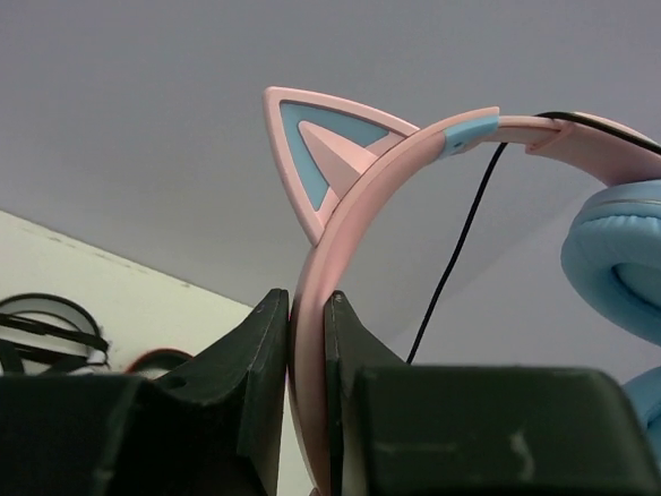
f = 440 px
Prompt: The ear cups located at (x=626, y=255) — depth? Reply in plain English.
Response: Judging by eye, the ear cups located at (x=626, y=255) are 16.8 cm from the camera.

Prompt: how far away is the point at (x=275, y=58) from the ear cups located at (x=626, y=255)
Reply in plain English.
Response: Between the ear cups located at (x=626, y=255) and the point at (x=275, y=58), the distance is 51.9 cm.

Prompt: Nearer to camera: the point at (x=335, y=314), or the point at (x=120, y=207)? Reply in plain English.
Response: Between the point at (x=335, y=314) and the point at (x=120, y=207), the one that comes first in depth is the point at (x=335, y=314).

